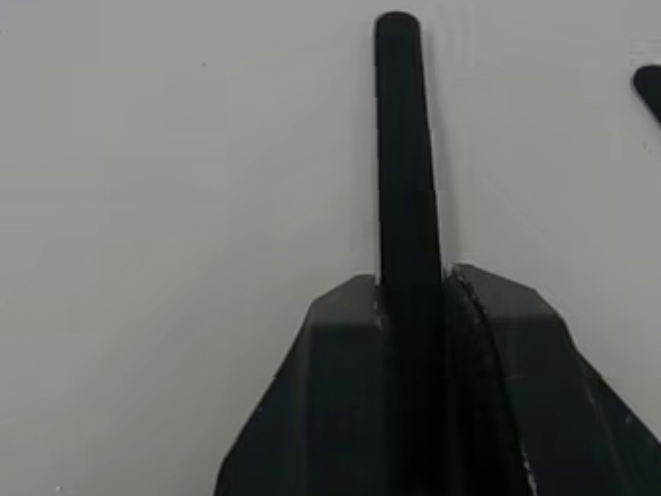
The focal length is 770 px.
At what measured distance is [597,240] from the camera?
0.106m

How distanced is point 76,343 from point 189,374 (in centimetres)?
1.5

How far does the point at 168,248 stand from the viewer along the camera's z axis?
0.106 metres

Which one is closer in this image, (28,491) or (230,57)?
(28,491)

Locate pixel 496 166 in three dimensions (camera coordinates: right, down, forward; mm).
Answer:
(25, -12, 115)

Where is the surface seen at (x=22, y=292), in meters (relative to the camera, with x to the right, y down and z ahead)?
(-0.040, 0.006, 0.102)

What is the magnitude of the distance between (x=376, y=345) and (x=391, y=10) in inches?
3.28

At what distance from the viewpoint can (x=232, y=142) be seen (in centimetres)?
11.9

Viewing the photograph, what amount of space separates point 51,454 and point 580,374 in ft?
0.190

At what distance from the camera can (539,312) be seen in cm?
7.9

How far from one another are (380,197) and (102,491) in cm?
5.2

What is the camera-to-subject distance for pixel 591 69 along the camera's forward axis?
13.0 cm

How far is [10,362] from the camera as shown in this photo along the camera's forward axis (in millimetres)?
95

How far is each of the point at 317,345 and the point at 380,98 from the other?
2.35 inches

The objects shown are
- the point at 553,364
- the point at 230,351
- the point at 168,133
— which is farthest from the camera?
the point at 168,133

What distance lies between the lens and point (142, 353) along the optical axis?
0.095 m

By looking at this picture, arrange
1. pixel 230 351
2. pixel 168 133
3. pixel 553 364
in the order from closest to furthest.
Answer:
1. pixel 553 364
2. pixel 230 351
3. pixel 168 133

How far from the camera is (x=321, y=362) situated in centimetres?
7.0

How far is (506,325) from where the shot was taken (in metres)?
0.076

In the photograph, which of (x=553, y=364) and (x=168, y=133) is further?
(x=168, y=133)

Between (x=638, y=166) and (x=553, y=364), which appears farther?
(x=638, y=166)

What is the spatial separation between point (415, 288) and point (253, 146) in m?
0.036

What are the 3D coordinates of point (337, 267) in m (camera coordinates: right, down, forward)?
(0.001, 0.002, 0.103)
